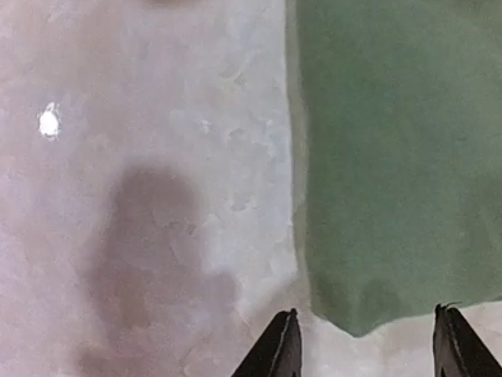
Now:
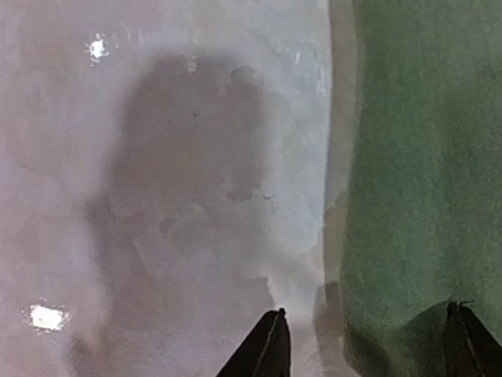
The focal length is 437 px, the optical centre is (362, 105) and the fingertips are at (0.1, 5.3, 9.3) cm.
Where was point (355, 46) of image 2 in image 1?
[303, 114]
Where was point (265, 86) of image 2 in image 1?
[251, 140]
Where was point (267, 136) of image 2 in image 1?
[254, 170]
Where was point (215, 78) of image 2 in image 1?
[220, 136]
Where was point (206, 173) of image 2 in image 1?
[217, 194]
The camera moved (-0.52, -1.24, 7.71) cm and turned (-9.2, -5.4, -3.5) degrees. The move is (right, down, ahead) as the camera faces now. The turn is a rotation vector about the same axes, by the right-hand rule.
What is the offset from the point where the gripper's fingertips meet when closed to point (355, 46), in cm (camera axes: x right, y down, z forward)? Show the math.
Match in image 1: (303, 114)
Lens distortion: small
Corrected for the turn = (303, 114) rotated by (9.2, 5.4, 3.5) degrees = (346, 41)
Shift in x = 346 - 355 = -9 px, too small to triangulate
Depth ≈ 11.6 cm
Right of the camera = (x - centre x) · depth / focal length = (355 - 362) · 11.6 / 437 = -0.2 cm
Down from the camera = (y - centre y) · depth / focal length = (46 - 105) · 11.6 / 437 = -1.6 cm
Offset = (right, down, depth) - fingertips = (-0.2, -1.6, 11.6) - (0.1, 5.3, 9.3) = (-0.3, -6.9, 2.3) cm
Between the fingers? no
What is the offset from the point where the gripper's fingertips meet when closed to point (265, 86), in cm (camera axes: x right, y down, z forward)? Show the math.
Match in image 1: (251, 140)
Lens distortion: too large to triangulate
Depth ≈ 11.3 cm
Right of the camera = (x - centre x) · depth / focal length = (265 - 362) · 11.3 / 437 = -2.5 cm
Down from the camera = (y - centre y) · depth / focal length = (86 - 105) · 11.3 / 437 = -0.5 cm
Offset = (right, down, depth) - fingertips = (-2.5, -0.5, 11.3) - (0.1, 5.3, 9.3) = (-2.6, -5.8, 2.0) cm
Between the fingers? no
